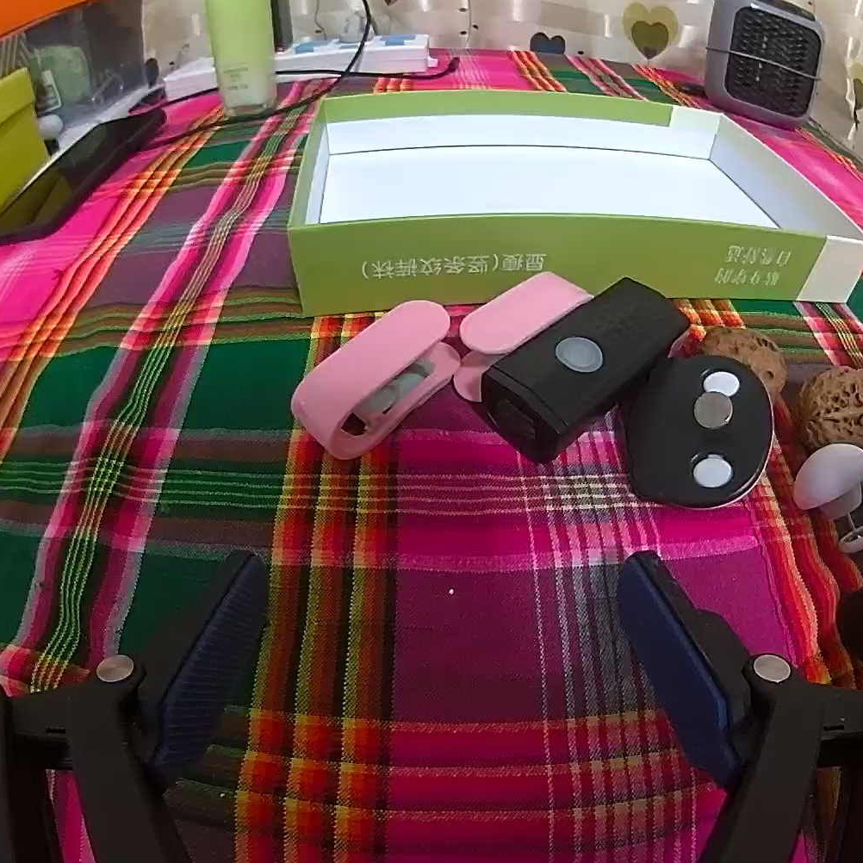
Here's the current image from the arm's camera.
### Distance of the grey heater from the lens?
About 32.2 cm.

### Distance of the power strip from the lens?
About 38.1 cm.

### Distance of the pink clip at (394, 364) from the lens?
About 13.1 cm.

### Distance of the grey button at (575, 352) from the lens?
About 13.6 cm.

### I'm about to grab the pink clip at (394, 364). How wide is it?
About 2.5 cm.

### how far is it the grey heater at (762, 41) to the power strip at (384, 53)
About 34.4 cm.

